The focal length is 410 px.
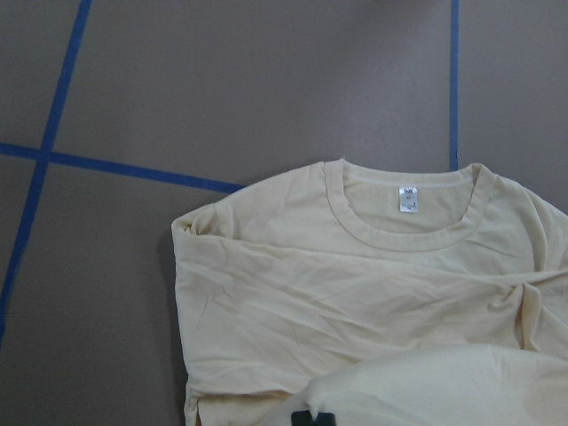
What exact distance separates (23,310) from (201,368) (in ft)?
0.504

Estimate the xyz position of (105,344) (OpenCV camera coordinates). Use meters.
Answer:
(-0.149, 0.108, 0.343)

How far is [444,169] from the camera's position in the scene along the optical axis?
1.465 feet

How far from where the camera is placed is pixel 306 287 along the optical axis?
1.255ft

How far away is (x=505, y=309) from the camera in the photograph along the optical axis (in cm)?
42.2

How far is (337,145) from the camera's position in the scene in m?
0.427

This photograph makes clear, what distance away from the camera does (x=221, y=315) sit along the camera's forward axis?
14.47 inches

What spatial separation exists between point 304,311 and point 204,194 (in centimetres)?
14.4

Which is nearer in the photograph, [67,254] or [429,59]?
[67,254]

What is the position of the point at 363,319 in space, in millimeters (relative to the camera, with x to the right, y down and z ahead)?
(74, 98, 386)

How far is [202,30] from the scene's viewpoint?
422 mm

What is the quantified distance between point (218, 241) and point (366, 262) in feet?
0.469

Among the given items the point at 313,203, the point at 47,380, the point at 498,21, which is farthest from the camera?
the point at 498,21

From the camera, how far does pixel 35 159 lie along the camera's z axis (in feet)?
1.191

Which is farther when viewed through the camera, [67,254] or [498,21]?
[498,21]

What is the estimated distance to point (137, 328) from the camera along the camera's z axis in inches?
13.83

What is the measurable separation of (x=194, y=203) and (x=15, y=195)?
15.1cm

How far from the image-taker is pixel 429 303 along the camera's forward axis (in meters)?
0.404

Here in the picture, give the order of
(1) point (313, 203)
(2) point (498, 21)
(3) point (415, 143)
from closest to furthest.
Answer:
(1) point (313, 203)
(3) point (415, 143)
(2) point (498, 21)

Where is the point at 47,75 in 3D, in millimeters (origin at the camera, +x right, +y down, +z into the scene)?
(-219, -129, 380)

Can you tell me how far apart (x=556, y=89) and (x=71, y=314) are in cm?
58.5

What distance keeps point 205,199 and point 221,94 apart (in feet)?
0.356

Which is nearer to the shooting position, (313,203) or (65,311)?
(65,311)
